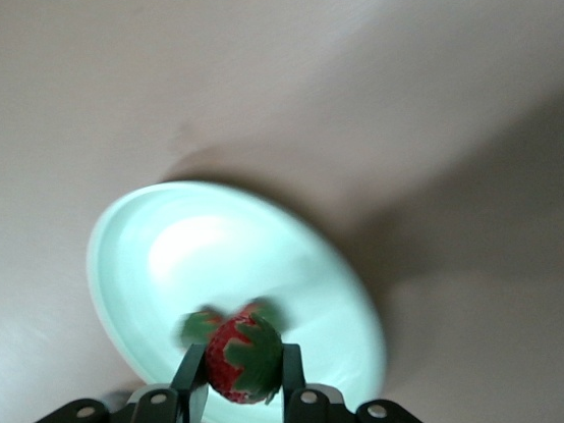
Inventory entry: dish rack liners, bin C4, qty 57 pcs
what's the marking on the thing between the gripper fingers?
jagged green patches over speckled red
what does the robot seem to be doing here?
It seems to be picking up or placing a strawberry-like item at the plate.
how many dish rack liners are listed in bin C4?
The entry lists 57 pcs.
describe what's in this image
A black two-fingered gripper holds a red and green strawberry-like object over a pale mint plate, with what look like more of the same blurred behind it.
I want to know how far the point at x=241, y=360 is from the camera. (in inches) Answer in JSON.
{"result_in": 5}
